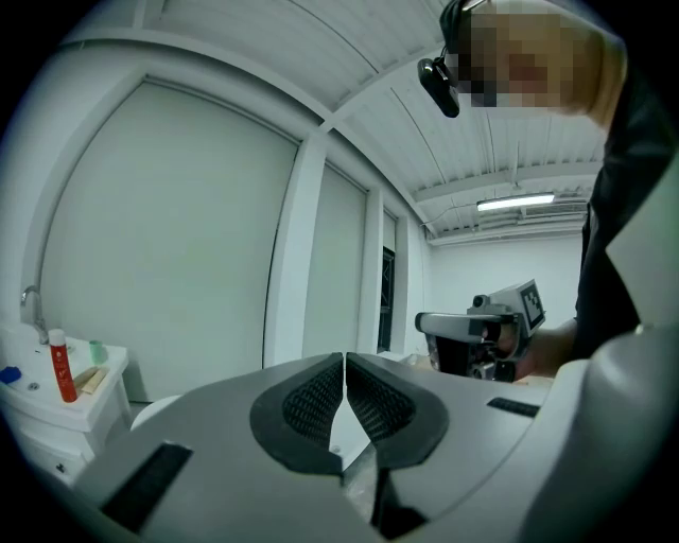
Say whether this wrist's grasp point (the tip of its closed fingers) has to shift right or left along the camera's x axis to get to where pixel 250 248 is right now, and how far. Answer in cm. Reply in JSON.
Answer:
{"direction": "left", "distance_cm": 60.7}

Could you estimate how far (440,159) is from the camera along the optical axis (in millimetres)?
1481

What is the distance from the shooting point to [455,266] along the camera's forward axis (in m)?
2.813

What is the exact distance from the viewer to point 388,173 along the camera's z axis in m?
1.657

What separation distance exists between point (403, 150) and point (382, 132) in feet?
1.112

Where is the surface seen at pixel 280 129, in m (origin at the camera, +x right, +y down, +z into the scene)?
(-0.526, -1.249, 1.061)

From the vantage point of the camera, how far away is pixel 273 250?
3.562ft

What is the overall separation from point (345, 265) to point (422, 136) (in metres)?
1.604

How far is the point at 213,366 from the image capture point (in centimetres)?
74.3

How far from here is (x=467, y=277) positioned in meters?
2.640

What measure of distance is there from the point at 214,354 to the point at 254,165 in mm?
1310

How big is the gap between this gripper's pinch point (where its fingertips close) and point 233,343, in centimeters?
108.3

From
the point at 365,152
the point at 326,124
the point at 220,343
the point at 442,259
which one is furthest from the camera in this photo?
the point at 442,259

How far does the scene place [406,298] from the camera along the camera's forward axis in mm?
2173

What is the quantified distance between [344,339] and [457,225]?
316.0 cm

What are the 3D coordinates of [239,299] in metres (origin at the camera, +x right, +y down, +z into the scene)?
(-0.644, 0.164, 0.905)

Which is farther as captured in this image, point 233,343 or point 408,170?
point 408,170

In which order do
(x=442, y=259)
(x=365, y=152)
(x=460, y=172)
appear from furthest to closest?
(x=442, y=259) → (x=460, y=172) → (x=365, y=152)

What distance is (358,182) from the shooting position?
5.726ft

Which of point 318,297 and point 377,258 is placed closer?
point 318,297

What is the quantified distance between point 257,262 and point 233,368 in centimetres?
72.0

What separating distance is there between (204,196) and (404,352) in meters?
2.699

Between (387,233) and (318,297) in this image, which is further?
(387,233)

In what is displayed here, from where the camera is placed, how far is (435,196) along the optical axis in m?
1.916

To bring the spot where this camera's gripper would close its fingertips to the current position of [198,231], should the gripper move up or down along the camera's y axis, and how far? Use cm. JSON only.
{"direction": "up", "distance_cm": 29.9}

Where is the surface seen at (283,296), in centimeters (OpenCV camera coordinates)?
(-36.0, 14.2, 96.1)

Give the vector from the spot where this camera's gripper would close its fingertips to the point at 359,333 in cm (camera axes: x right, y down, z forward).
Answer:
(18.0, 58.6, 153.2)
